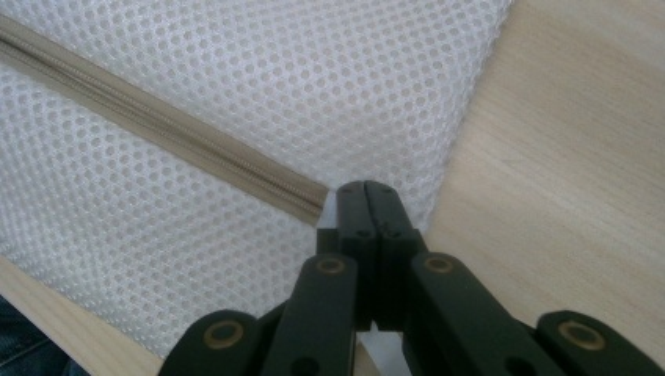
(1) Give me the range from the camera to the surface at (499, 41).
A) 0.194 m B) 0.115 m
Solution: B
(2) How far away does the surface at (570, 190) sit from the point where this was shot?
A) 0.252 m B) 0.108 m C) 0.165 m
Solution: B
(3) Let me know the depth of the surface at (488, 180).
A) 0.111 m B) 0.054 m
Solution: A
(4) distance from the surface at (499, 41) to the surface at (570, 190)?
A) 0.094 m B) 0.163 m C) 0.054 m
Solution: C
(5) Quick one: depth of the surface at (212, 220)?
A) 0.098 m B) 0.063 m
Solution: A
(6) Depth estimate for the surface at (314, 58), please.
A) 0.101 m B) 0.401 m C) 0.201 m D) 0.798 m
Solution: A
